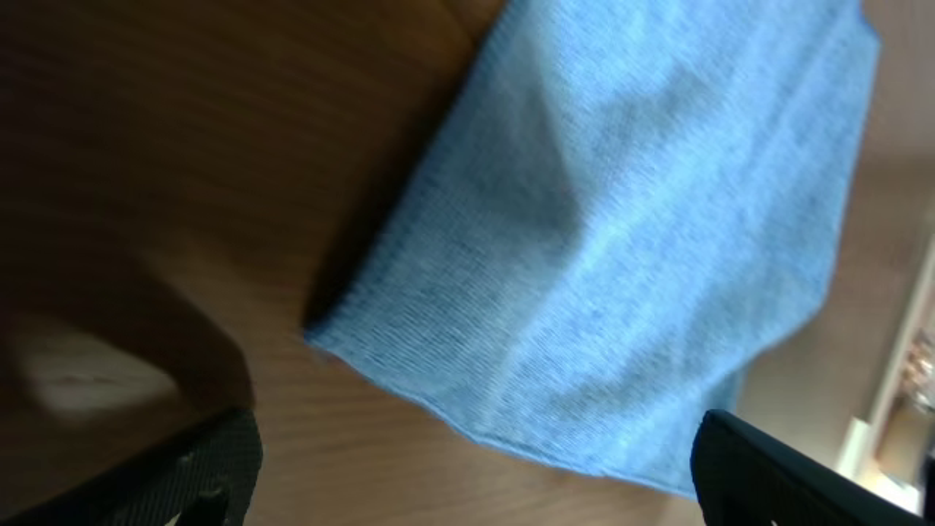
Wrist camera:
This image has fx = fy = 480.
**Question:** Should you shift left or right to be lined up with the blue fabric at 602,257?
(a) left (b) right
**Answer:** (b) right

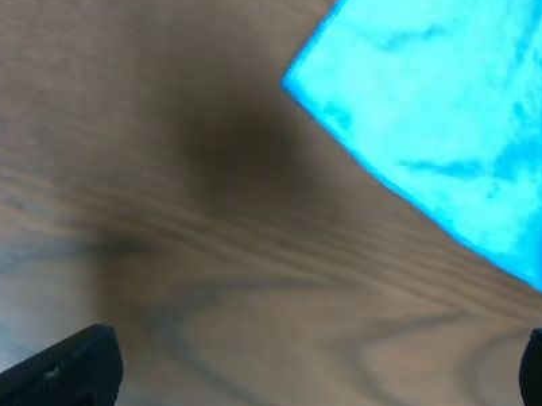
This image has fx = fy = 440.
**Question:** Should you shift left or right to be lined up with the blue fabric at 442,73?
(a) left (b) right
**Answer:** (b) right

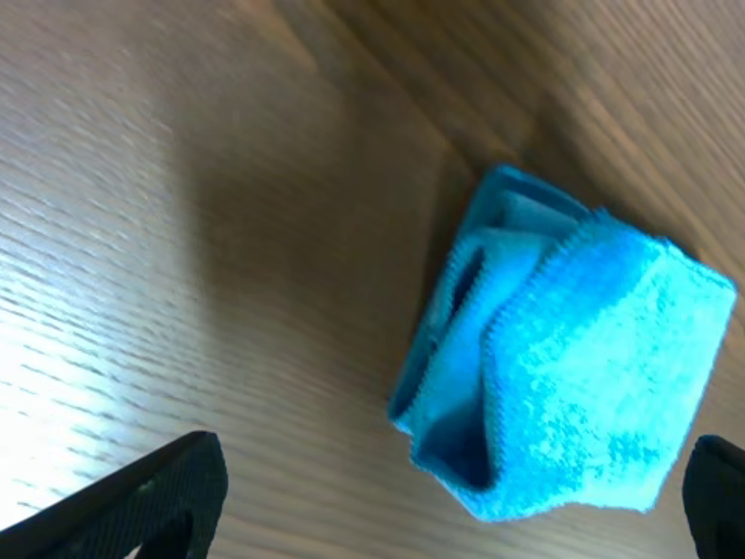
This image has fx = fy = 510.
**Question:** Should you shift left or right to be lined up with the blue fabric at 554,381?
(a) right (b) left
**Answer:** (a) right

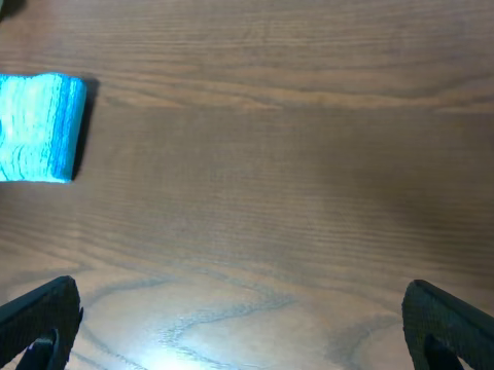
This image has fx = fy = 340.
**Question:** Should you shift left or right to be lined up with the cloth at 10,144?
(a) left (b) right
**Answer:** (a) left

